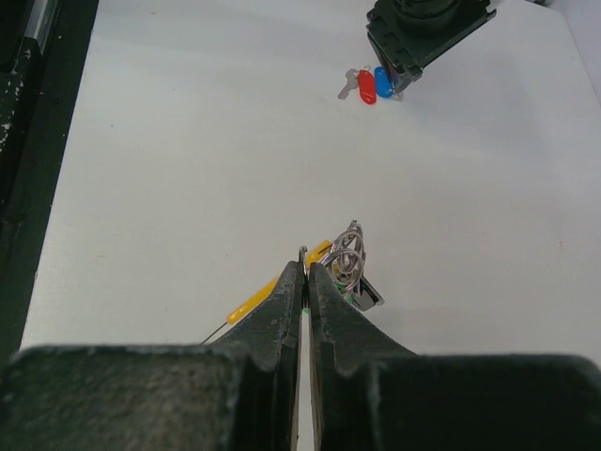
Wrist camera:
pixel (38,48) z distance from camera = 36 cm
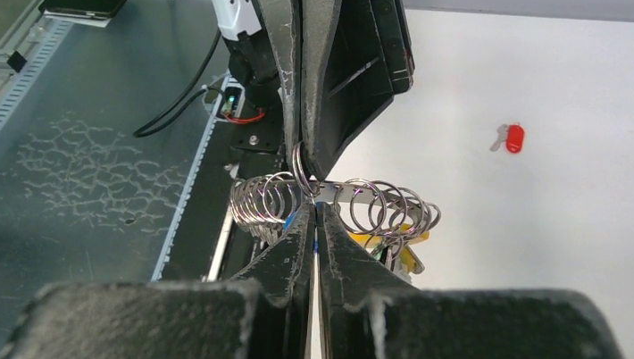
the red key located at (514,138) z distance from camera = 54 cm
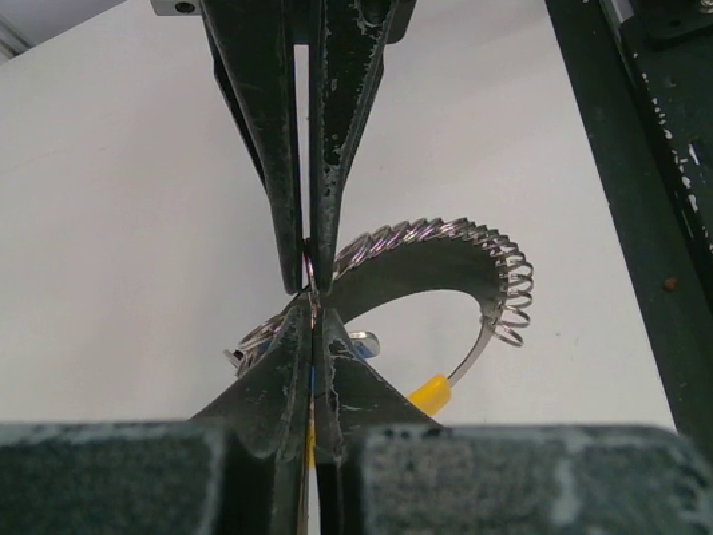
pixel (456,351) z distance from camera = 35 cm
